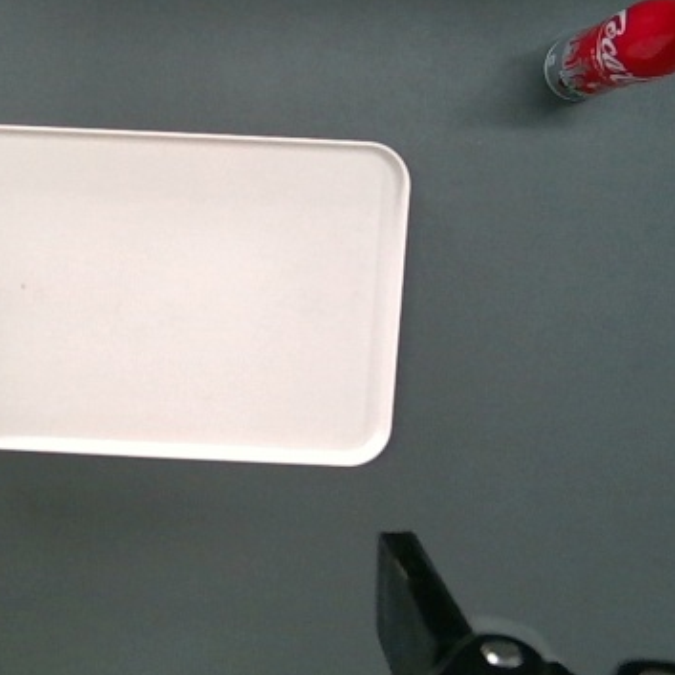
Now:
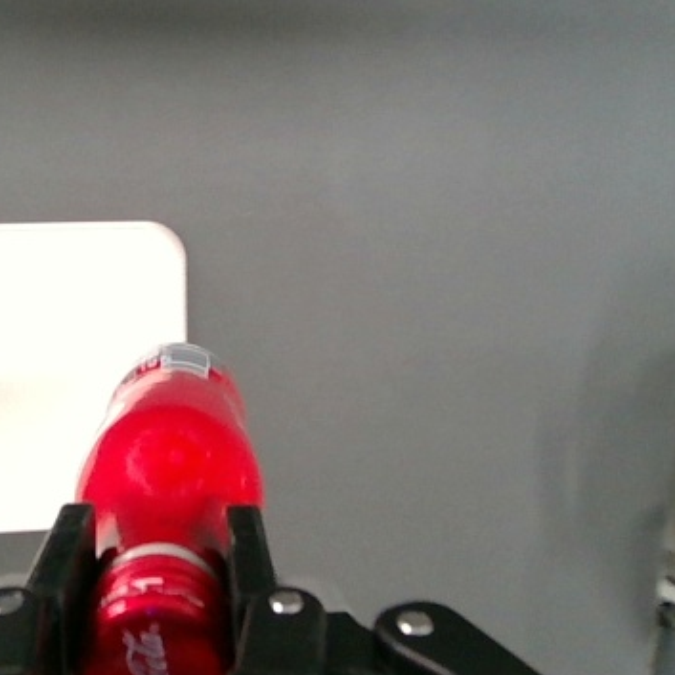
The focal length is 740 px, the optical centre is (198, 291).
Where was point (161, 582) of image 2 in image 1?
out of view
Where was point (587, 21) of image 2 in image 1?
out of view
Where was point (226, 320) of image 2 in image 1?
[448, 254]
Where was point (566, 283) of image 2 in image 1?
out of view
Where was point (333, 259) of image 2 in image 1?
[568, 197]
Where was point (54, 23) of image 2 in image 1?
out of view
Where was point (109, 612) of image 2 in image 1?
moved
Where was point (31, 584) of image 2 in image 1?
on the gripper
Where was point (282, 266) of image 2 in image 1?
[512, 202]
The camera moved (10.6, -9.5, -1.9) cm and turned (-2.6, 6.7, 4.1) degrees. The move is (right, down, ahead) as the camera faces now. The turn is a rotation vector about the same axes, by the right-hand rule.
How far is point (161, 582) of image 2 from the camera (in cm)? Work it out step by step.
In image 1: out of view, so can't triangulate
Depth: about 12.5 cm
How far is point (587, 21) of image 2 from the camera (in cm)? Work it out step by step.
In image 1: out of view, so can't triangulate
Depth: about 63.6 cm
